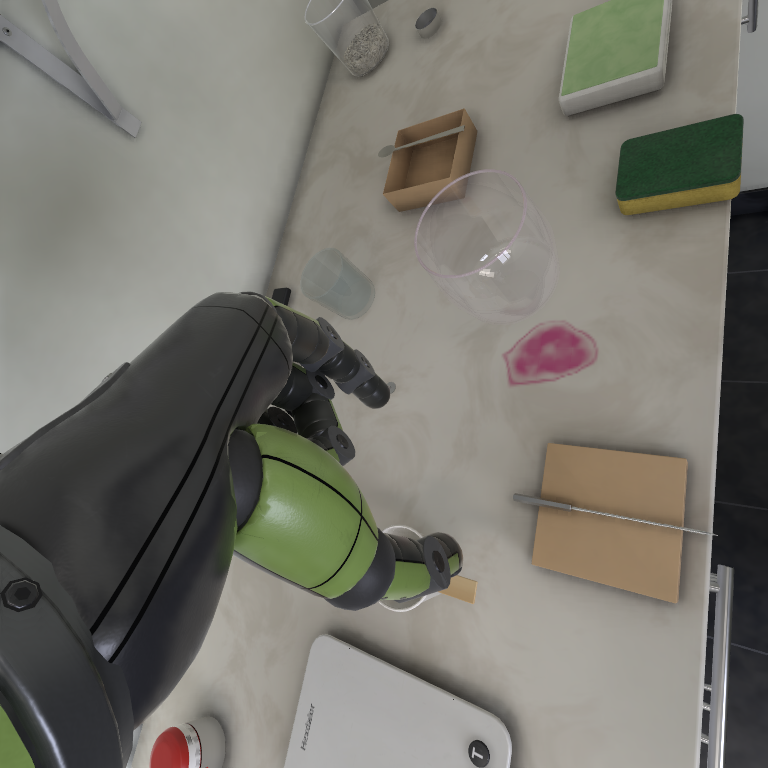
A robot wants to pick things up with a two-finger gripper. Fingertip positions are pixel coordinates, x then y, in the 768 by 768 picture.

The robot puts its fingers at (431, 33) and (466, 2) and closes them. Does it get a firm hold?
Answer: No

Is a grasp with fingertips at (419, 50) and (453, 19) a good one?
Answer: No

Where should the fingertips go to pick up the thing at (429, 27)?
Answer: [[416, 44], [449, 13]]

